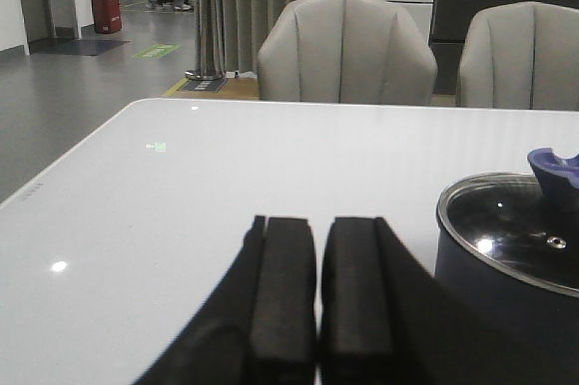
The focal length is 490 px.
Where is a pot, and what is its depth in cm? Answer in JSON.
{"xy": [546, 297], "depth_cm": 28.8}
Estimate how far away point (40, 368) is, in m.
0.332
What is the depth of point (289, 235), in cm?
10.5
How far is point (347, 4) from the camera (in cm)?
138.5
